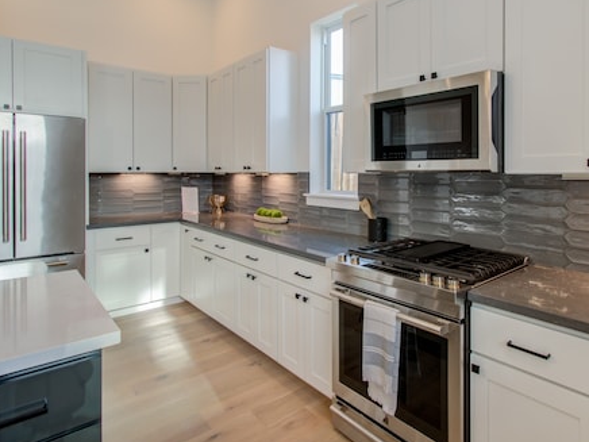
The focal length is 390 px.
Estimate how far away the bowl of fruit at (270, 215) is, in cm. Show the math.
Edges: (253, 215), (289, 219)
Actual size ~ 35.1 cm
Size in the image = sqrt((289 - 253)**2 + (219 - 215)**2) = 36 px
Distance from the camera = focal length * actual size / size in the image = 390 * 35.1 / 36 = 380.2 cm
